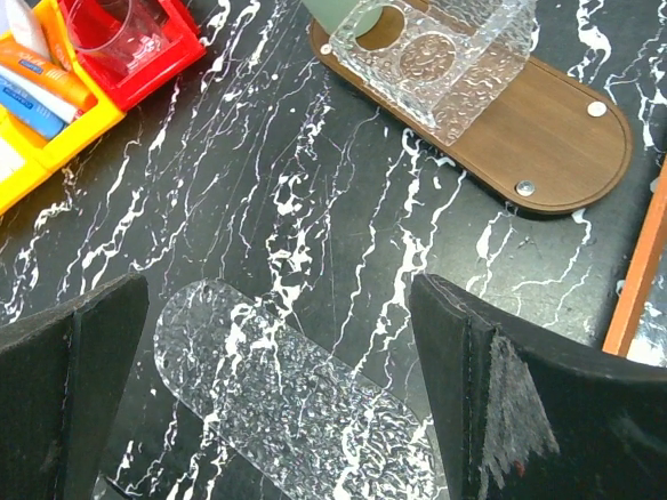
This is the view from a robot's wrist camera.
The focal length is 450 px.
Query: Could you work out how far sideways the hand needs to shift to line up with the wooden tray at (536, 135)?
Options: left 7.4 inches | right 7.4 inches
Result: right 7.4 inches
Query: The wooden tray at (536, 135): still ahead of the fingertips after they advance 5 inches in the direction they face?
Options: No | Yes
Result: Yes
